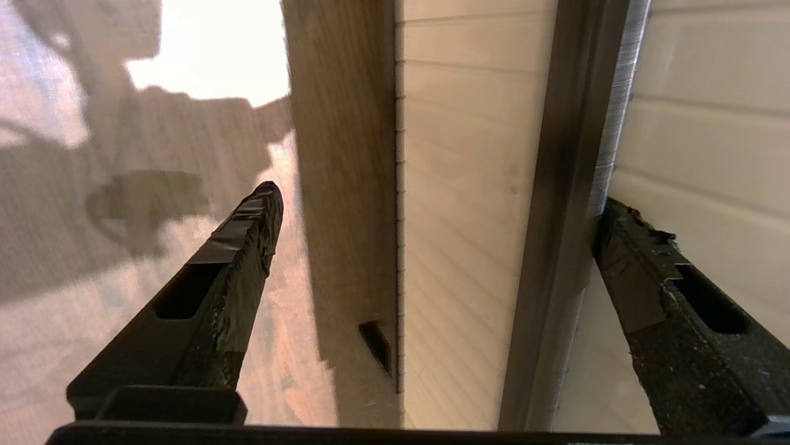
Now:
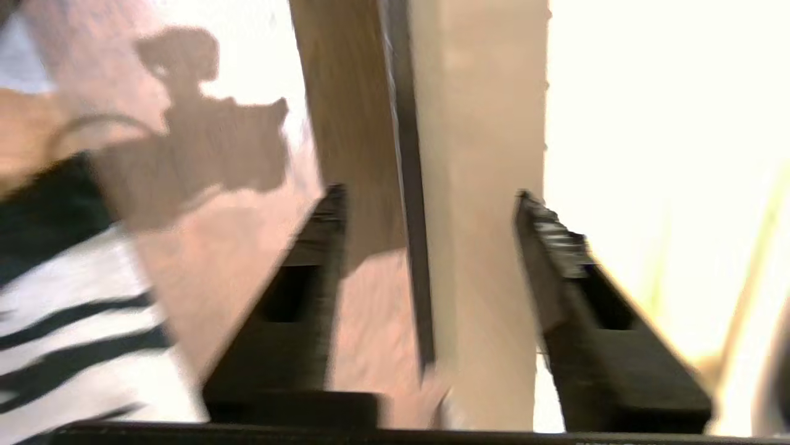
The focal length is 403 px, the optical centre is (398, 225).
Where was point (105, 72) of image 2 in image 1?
out of view
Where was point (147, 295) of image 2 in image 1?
out of view
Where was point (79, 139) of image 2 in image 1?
out of view
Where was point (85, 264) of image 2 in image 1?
out of view
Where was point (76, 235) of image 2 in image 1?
out of view
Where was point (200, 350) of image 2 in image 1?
out of view
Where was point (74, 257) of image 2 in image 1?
out of view
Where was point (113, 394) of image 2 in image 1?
out of view
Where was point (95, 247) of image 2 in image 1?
out of view
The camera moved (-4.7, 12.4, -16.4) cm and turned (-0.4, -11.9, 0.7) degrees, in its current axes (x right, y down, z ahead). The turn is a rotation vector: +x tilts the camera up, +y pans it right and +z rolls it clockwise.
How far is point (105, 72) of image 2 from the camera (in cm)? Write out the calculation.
In image 1: out of view, so can't triangulate
Estimated depth ≈ 43.1 cm
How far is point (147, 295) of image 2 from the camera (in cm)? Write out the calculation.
In image 1: out of view, so can't triangulate
Estimated depth ≈ 53.1 cm
